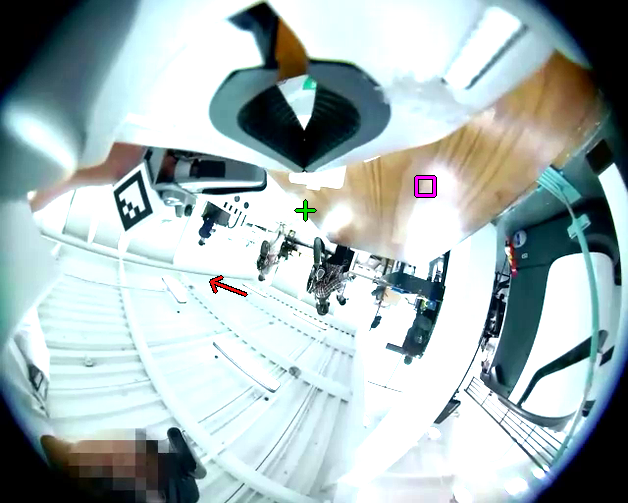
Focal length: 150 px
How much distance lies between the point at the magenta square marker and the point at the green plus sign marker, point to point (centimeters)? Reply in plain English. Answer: Measured point to point, the point at the magenta square marker and the point at the green plus sign marker are 45.0 cm apart.
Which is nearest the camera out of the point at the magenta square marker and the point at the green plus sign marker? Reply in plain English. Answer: Of the point at the magenta square marker and the point at the green plus sign marker, the camera is closer to the point at the magenta square marker.
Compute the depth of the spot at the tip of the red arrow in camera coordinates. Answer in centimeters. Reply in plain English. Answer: The range from the camera to the spot at the tip of the red arrow is 426.4 cm.
